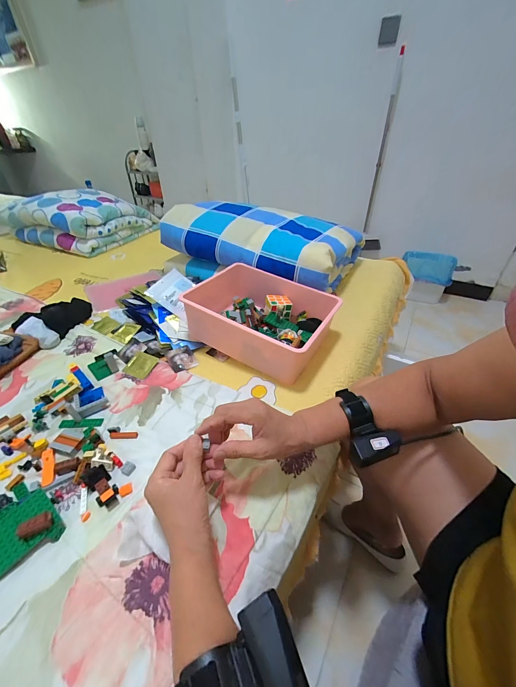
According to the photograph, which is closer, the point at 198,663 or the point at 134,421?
the point at 198,663

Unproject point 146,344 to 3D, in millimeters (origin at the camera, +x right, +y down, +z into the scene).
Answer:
(-265, 2, 663)

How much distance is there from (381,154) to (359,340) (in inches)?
55.83

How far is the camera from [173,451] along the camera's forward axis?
13.88 inches

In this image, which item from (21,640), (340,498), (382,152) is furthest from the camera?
(382,152)

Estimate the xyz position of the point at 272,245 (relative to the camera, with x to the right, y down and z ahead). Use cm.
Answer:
(4.0, -26.0, 73.8)

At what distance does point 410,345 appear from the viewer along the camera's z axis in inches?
61.79

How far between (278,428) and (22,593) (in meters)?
0.351

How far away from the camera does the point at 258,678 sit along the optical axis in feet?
0.685

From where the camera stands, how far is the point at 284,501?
1.296 feet

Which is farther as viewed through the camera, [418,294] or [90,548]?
[418,294]

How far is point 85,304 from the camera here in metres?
0.801

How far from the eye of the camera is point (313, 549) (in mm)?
500

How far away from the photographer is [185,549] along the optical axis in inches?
10.38

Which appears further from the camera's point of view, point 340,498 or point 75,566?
point 340,498

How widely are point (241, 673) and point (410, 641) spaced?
379mm

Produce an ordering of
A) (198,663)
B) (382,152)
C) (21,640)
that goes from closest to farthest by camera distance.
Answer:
(198,663) < (21,640) < (382,152)

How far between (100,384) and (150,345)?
5.29 inches

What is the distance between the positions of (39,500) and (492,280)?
2193 millimetres

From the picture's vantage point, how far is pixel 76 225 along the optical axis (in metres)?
1.066

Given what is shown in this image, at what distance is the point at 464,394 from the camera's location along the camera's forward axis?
0.348 meters

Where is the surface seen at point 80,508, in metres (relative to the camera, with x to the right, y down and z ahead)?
(-0.253, 0.236, 0.397)

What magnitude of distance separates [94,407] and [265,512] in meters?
0.369
